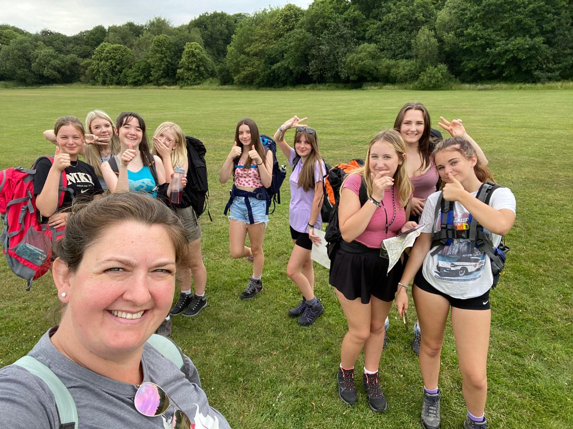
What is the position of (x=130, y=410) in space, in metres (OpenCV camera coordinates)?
(-0.55, 0.69, 1.23)

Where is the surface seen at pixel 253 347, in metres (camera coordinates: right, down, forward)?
(-0.37, 1.51, 3.99)

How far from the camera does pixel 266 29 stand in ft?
240

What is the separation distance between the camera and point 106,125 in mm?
4152

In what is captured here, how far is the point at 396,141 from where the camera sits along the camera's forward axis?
2.75 metres

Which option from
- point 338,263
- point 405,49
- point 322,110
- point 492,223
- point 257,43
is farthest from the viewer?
point 257,43

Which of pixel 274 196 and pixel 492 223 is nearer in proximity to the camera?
pixel 492 223

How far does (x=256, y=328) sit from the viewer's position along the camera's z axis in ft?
14.1

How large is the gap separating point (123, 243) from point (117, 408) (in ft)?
1.85

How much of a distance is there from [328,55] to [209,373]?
6708cm

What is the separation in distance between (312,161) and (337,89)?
59523mm

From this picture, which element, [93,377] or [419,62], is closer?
[93,377]

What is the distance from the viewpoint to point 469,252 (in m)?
2.59

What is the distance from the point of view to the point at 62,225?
3.36 m

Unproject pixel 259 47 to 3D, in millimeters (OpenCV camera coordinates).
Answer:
(-5469, -33660, 70688)

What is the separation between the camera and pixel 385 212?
2795 mm

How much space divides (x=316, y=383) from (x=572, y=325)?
10.4ft

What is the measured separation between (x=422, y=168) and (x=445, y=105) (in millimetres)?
26929

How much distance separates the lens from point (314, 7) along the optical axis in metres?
69.5

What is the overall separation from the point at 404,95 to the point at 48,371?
1667 inches

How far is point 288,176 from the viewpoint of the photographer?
10867 mm

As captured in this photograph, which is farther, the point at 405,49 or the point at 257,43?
the point at 257,43

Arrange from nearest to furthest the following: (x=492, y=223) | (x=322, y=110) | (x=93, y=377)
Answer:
(x=93, y=377)
(x=492, y=223)
(x=322, y=110)
